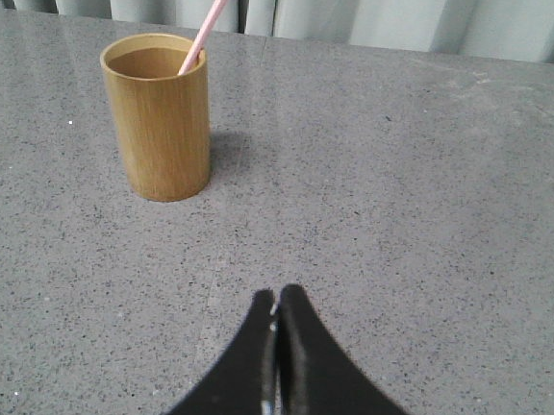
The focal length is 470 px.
The holder seen at (163, 119) sits 37 centimeters from the camera.
The chopstick seen at (210, 21) sits 38 centimeters from the camera.
Pixel (548, 45) sits 69 centimeters from the camera.
Pixel (499, 104) sits 61 centimeters from the camera.
Pixel (460, 232) sits 44 centimeters from the camera.
